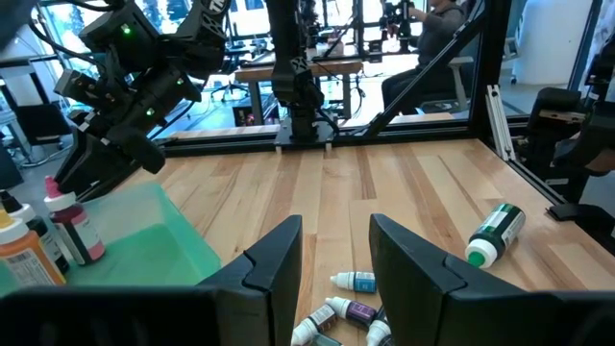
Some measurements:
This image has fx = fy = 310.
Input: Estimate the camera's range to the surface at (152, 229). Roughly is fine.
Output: 456 millimeters
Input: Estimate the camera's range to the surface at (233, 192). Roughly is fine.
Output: 532 millimeters
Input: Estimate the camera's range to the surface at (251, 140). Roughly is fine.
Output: 733 millimeters
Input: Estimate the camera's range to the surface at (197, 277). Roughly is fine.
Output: 357 millimeters
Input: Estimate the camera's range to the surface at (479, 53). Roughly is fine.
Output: 577 millimeters
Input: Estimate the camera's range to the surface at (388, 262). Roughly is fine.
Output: 86 millimeters
